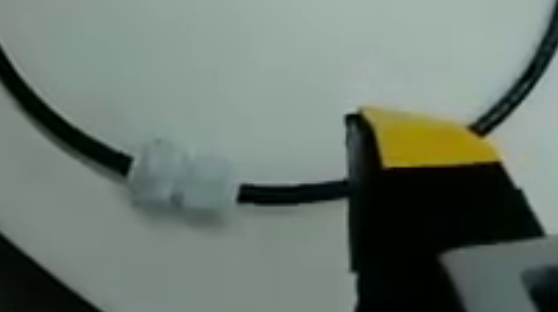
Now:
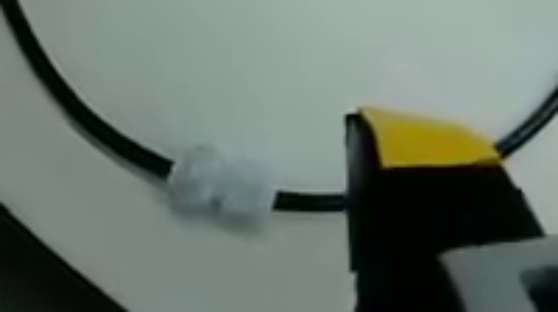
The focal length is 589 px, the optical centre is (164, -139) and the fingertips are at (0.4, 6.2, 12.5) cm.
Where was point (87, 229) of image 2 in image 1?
[54, 229]
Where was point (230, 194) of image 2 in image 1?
[189, 190]
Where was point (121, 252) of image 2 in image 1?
[88, 250]
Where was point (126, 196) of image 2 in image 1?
[90, 193]
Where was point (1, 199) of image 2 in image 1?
out of view
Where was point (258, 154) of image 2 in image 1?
[222, 150]
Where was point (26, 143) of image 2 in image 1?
out of view
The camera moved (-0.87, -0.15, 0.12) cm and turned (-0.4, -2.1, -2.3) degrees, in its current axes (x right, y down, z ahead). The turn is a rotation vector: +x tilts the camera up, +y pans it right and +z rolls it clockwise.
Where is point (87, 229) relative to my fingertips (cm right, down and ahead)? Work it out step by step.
In image 1: (54, 229)
Lens distortion: too large to triangulate
Depth ~ 16.3 cm
Right of the camera ~ -2.5 cm
Down from the camera ~ 12.0 cm
From the fingertips = (right, down, depth) - fingertips = (-2.5, 12.0, 16.3) - (0.4, 6.2, 12.5) = (-2.9, 5.8, 3.8) cm
Would the fingertips close on that exact spot? no
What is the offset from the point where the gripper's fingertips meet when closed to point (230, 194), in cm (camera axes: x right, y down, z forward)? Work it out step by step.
In image 1: (189, 190)
Lens distortion: too large to triangulate
Depth ~ 16.1 cm
Right of the camera ~ 2.0 cm
Down from the camera ~ 10.4 cm
From the fingertips = (right, down, depth) - fingertips = (2.0, 10.4, 16.1) - (0.4, 6.2, 12.5) = (1.6, 4.2, 3.6) cm
Would the fingertips close on that exact spot? no
